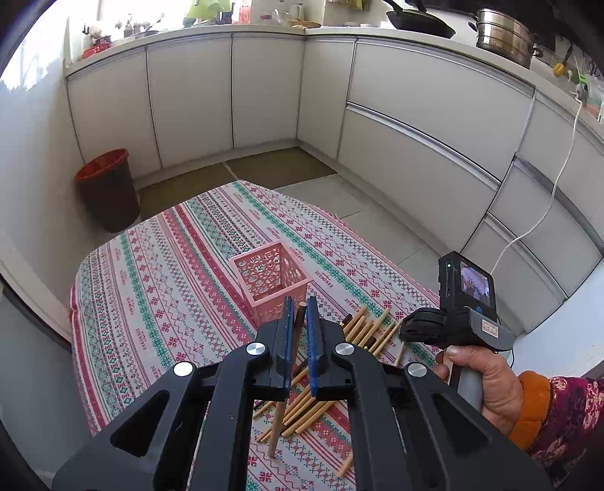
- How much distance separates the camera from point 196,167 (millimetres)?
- Depth: 1106 mm.
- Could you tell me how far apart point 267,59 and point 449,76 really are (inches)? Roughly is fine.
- Looks like 34 in.
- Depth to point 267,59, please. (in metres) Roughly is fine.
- The camera is 0.87 m from point 267,59.
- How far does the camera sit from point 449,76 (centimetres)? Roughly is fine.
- Looks like 46 cm.
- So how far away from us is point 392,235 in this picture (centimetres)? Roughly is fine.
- About 89 cm.
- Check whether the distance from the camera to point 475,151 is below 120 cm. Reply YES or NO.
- YES
